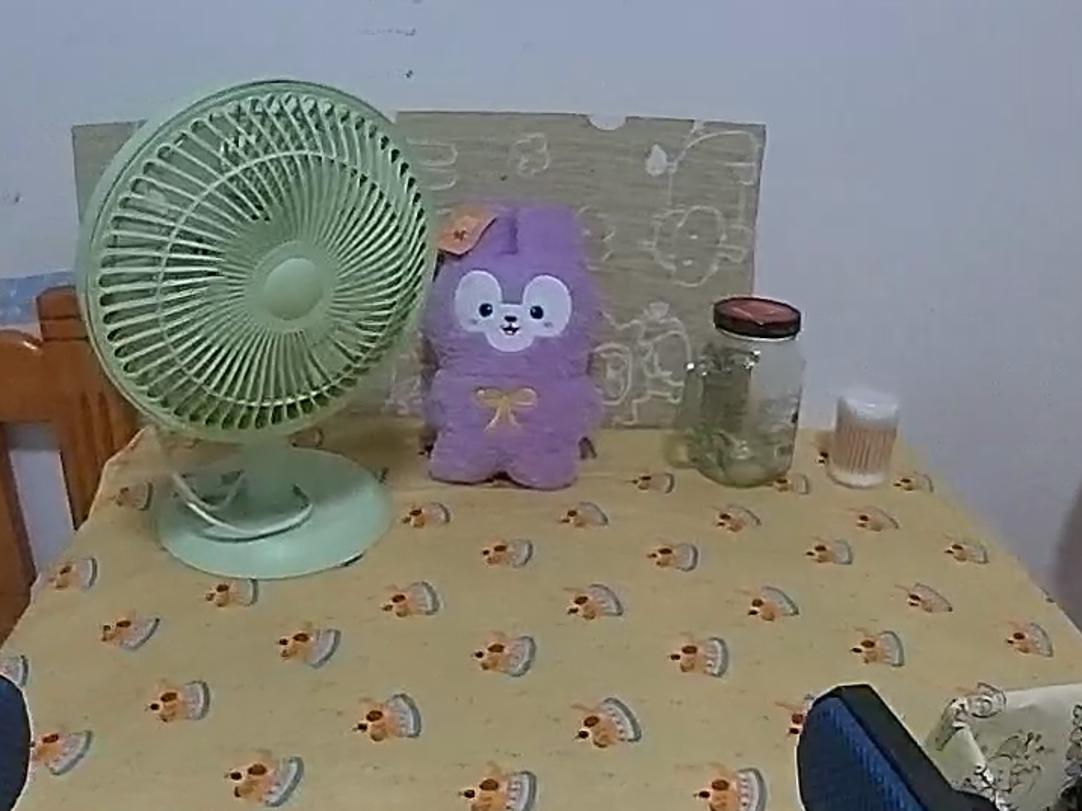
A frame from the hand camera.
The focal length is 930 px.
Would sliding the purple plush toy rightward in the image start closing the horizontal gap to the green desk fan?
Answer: No
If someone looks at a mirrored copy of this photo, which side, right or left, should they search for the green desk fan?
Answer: Right
